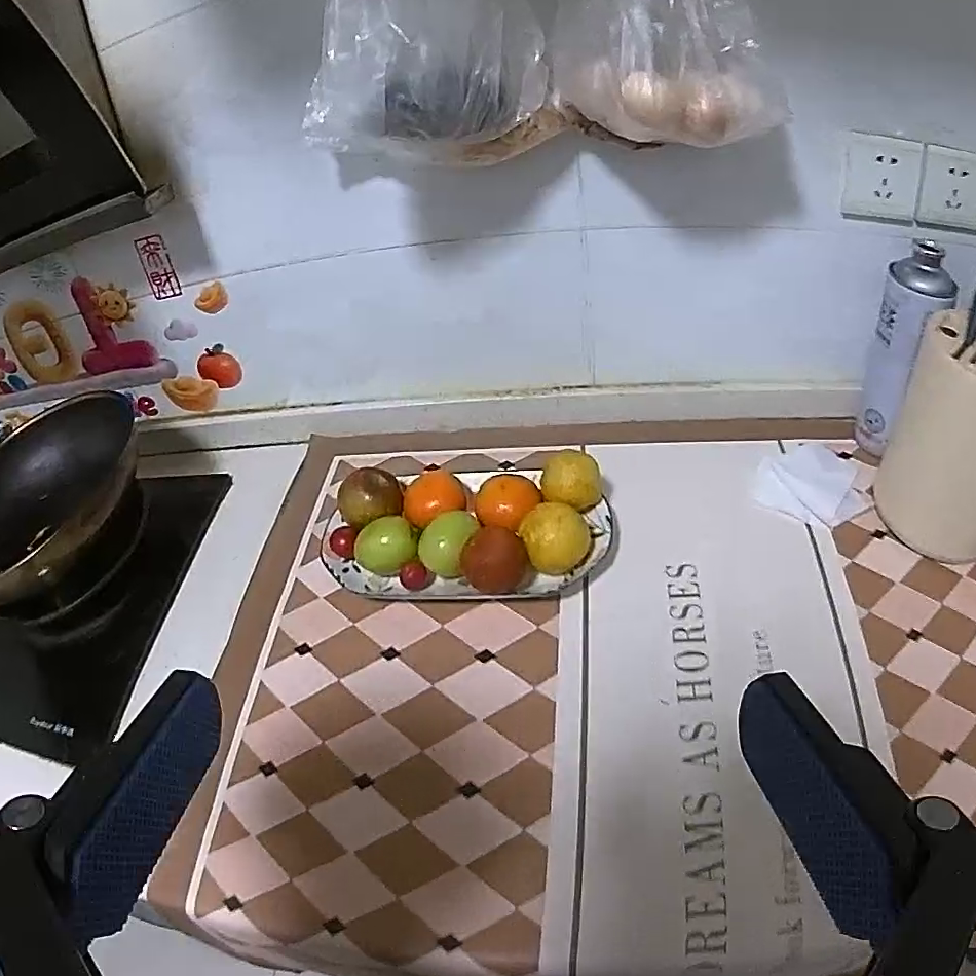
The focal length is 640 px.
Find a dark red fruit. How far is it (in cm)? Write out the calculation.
Location: (493, 559)
Edge pixels: (460, 560), (528, 560)
Size in the image = 528 - 460 = 68 px
Physical size: about 5.5 cm
Depth = focal length * physical size / size in the image = 640 * 5.5 / 68 = 51.8 cm
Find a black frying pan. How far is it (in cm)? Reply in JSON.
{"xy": [37, 501], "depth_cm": 66.1}
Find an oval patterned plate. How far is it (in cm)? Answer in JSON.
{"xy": [599, 554], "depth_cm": 55.0}
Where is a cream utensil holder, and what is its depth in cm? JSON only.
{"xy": [960, 453], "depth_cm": 43.2}
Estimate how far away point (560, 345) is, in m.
0.67
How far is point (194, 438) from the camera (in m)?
0.79
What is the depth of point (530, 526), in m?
0.54
